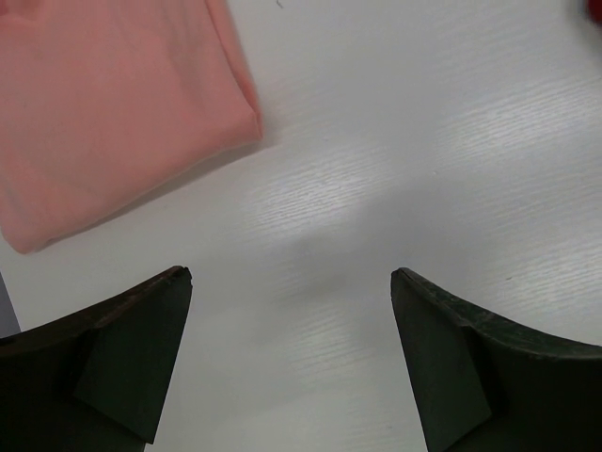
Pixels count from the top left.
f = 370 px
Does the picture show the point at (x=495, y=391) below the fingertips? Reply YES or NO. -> YES
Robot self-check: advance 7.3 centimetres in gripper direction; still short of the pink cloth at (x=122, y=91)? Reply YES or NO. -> YES
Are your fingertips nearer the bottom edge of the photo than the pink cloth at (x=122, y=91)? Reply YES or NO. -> YES
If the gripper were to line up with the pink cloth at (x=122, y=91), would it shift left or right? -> left
